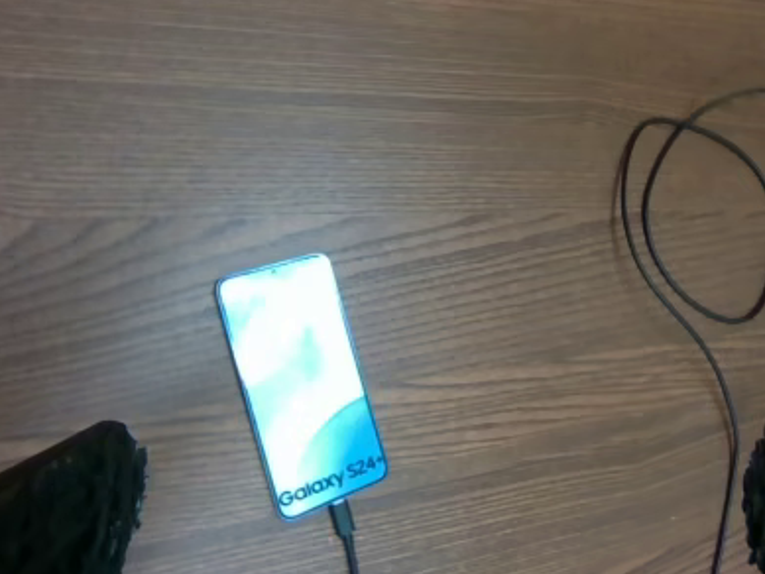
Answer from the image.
How much left-right adjustment before the fingers are lined up with the phone at [286, 323]?
11.1 centimetres left
How far ahead of the fingertips is the phone at [286, 323], measured along the gripper's pointing direction?
27.8 centimetres
